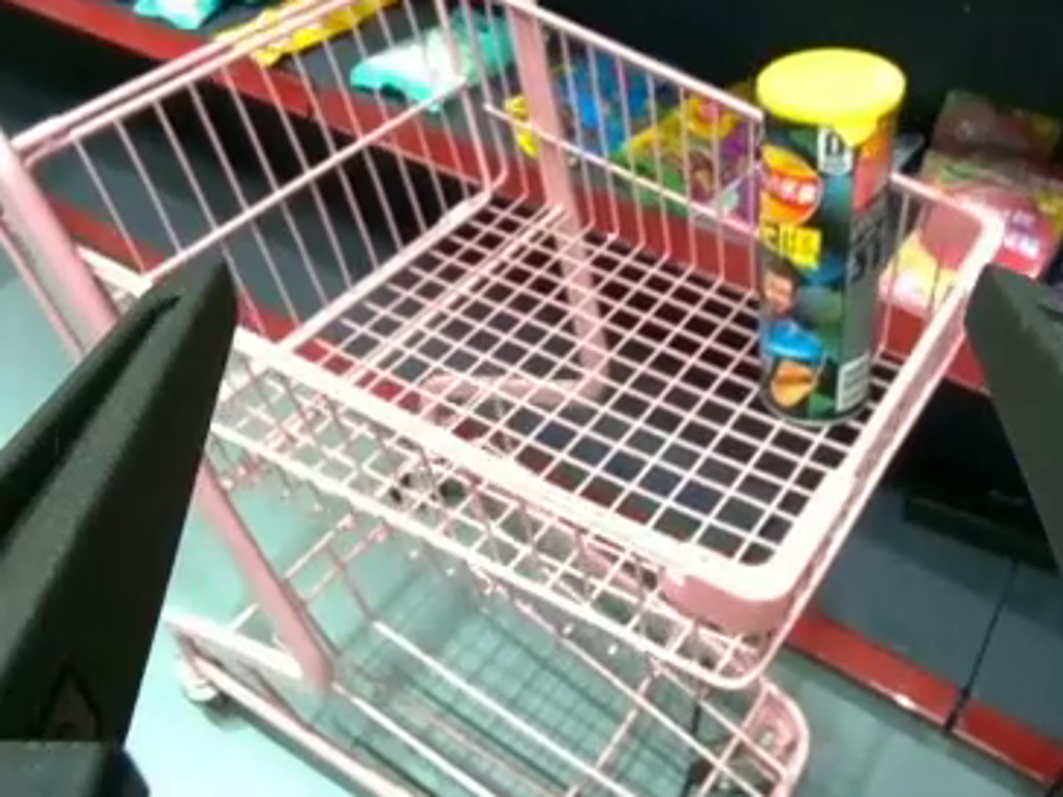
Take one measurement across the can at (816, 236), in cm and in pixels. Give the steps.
Actual size ≈ 6.7 cm
Edge pixels: (760, 236), (889, 236)
Size in the image = 889 - 760 = 129 px
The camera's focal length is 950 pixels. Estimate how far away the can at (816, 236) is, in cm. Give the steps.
Distance = focal length * actual size / size in the image = 950 * 6.7 / 129 = 49.3 cm
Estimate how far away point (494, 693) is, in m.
1.08
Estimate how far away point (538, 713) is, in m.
1.06
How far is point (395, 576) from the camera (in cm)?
119.0
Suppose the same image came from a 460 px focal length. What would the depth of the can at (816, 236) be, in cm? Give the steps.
Distance = focal length * actual size / size in the image = 460 * 6.7 / 129 = 23.9 cm
